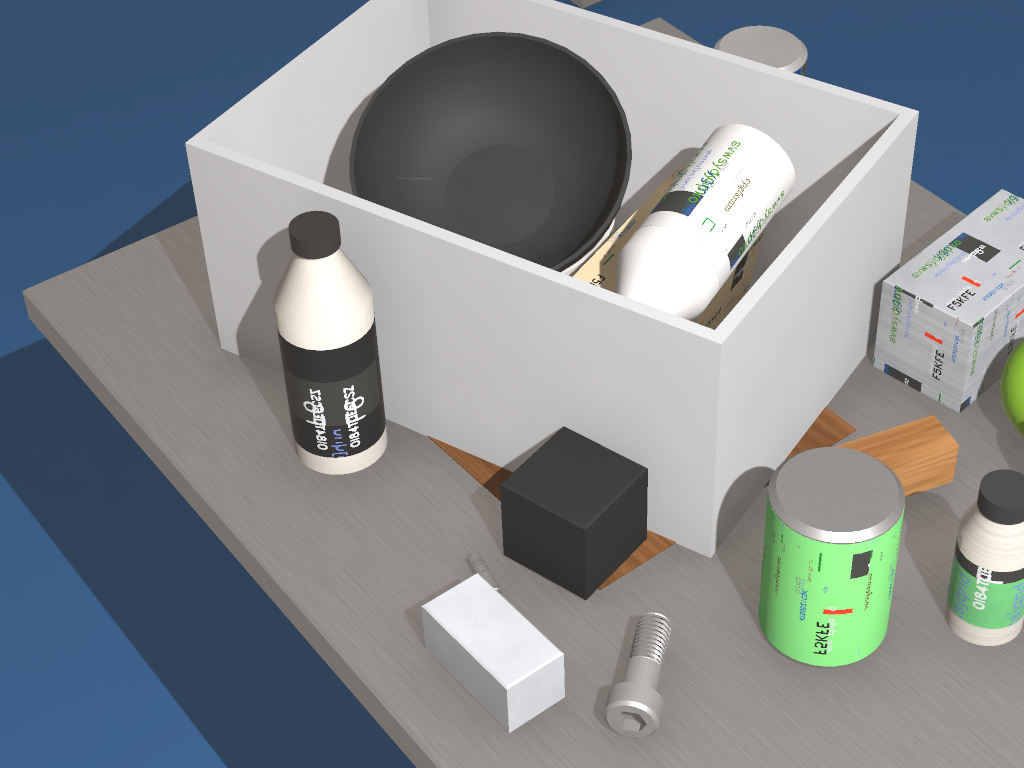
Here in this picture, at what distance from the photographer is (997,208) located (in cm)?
130.0

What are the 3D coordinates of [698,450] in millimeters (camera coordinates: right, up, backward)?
(107, -38, -1123)

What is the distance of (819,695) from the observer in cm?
109.3

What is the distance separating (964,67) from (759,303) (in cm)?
172.5

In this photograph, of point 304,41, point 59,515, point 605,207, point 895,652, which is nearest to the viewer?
point 895,652

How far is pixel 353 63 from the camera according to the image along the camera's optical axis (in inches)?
52.61

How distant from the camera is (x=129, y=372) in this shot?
131.9 cm

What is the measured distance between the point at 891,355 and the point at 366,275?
1.152 feet

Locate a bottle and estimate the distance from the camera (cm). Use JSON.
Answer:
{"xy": [705, 222], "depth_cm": 118.5}

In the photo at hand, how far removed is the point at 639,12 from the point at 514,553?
1.793m

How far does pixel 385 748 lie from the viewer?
1858 millimetres

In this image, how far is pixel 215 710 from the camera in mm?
1900

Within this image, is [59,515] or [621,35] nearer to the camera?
[621,35]

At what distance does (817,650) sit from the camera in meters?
1.094

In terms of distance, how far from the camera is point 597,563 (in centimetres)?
114.1

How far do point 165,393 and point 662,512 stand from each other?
1.161 ft

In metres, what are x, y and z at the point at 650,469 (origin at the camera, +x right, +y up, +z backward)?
(0.082, -0.051, -1.156)

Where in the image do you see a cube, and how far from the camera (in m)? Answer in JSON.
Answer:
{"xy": [574, 512], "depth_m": 1.118}

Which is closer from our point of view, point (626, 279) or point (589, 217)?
point (626, 279)
